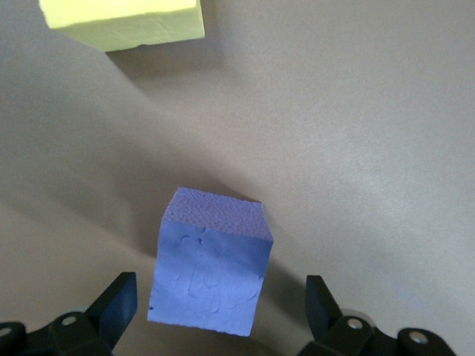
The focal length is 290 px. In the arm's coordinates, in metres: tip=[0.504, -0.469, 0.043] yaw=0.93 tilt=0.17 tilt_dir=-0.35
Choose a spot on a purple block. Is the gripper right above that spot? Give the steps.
Purple block: at (215, 242)
Going straight down, the gripper lands at: (221, 289)
Gap right in the picture ≈ -0.002 m
Gap up in the picture ≈ 0.034 m
Picture right, in the arm's axes = (cos(yaw), sin(yaw)) = (cos(0.93), sin(0.93)) = (0.598, 0.802)
Picture up, in the arm's axes = (-sin(yaw), cos(yaw)) = (-0.802, 0.598)
Move = gap right × picture right + gap up × picture up = -0.002 × (0.598, 0.802) + 0.034 × (-0.802, 0.598) = (-0.028, 0.019) m
Goal = tip + move = (0.504, -0.469) + (-0.028, 0.019) = (0.476, -0.450) m
Distance to move = √((-0.028)² + 0.019²) = 0.034 m
Lined up (within 0.02 m)? 0.034 ≥ 0.02, so no
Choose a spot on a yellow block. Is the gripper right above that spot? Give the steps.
Yellow block: at (107, 25)
Going straight down, the gripper lands at: (221, 289)
Gap right in the picture ≈ -0.044 m
Gap up in the picture ≈ 0.138 m
Picture right, in the arm's axes = (cos(yaw), sin(yaw)) = (cos(0.93), sin(0.93)) = (0.598, 0.802)
Picture up, in the arm's axes = (-sin(yaw), cos(yaw)) = (-0.802, 0.598)
Move = gap right × picture right + gap up × picture up = -0.044 × (0.598, 0.802) + 0.138 × (-0.802, 0.598) = (-0.137, 0.047) m
Goal = tip + move = (0.504, -0.469) + (-0.137, 0.047) = (0.367, -0.422) m
Distance to move = √((-0.137)² + 0.047²) = 0.145 m
Lined up (within 0.02 m)? 0.145 ≥ 0.02, so no
